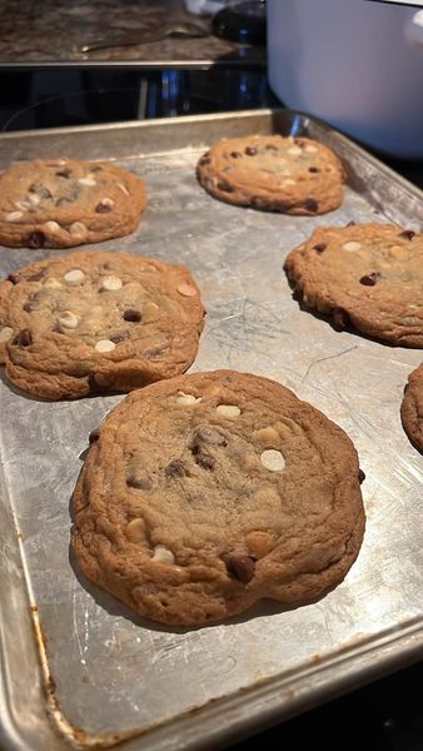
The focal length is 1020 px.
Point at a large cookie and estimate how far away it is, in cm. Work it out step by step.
Position in the image: (215, 498)
Opposite edges: (75, 511), (358, 486)
Span in the image = √((358 - 75)² + (511 - 486)²) = 284 px
Physical span ≈ 11.1 cm
Depth = focal length · physical span / span in the image = 1020 · 11.1 / 284 = 39.9 cm
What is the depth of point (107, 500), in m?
0.40
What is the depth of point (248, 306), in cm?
51.2
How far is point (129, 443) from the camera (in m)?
0.42
